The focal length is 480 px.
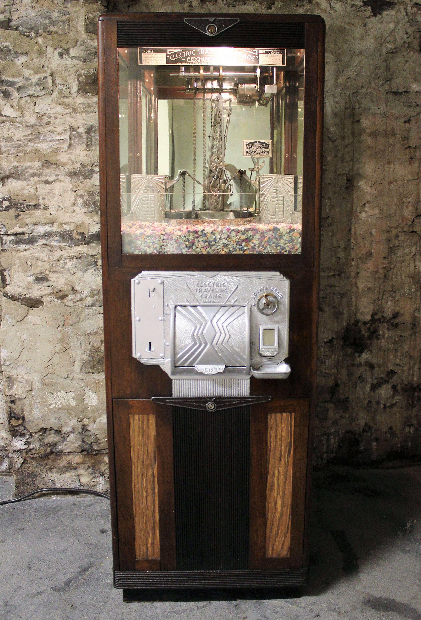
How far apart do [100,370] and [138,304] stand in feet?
3.02

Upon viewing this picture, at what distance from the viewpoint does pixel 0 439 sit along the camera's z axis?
261cm

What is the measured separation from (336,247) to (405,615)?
5.22 feet

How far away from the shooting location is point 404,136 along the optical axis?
2371 mm

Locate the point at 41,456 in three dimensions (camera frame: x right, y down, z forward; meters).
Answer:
(-0.87, 0.76, 2.45)

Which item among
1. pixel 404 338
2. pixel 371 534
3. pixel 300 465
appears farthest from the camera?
pixel 404 338

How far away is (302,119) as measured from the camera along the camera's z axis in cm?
155

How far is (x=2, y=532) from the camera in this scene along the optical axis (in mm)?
2170

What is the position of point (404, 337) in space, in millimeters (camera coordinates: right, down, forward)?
(1029, 145, 2527)

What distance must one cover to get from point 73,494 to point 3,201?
1518 millimetres

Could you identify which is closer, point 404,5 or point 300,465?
point 300,465

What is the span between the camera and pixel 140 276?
5.20 feet

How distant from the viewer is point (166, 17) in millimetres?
1503

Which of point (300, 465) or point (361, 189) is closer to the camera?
point (300, 465)

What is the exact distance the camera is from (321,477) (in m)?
2.56

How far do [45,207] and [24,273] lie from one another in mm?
335

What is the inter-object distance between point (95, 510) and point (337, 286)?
5.44ft

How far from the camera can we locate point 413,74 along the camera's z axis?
233cm

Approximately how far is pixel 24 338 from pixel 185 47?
1538mm

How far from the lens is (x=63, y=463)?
246 cm

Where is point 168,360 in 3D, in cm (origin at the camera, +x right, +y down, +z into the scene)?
(-14, 17, 159)

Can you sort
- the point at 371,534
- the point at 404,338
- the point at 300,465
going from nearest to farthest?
the point at 300,465, the point at 371,534, the point at 404,338
